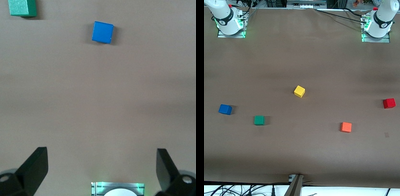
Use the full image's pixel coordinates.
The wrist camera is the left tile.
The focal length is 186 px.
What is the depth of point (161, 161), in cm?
13.1
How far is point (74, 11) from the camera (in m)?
0.518
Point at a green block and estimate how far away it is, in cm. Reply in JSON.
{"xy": [21, 6], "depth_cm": 46.5}
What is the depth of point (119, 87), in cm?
58.2
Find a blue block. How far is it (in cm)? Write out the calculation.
Position in the image: (103, 32)
Edge pixels: (92, 30), (112, 34)
Span in the image = sqrt((112 - 92)**2 + (34 - 30)**2) = 20 px
True span ~ 5.2 cm
Distance from the camera = focal length * true span / span in the image = 186 * 5.2 / 20 = 48.4 cm
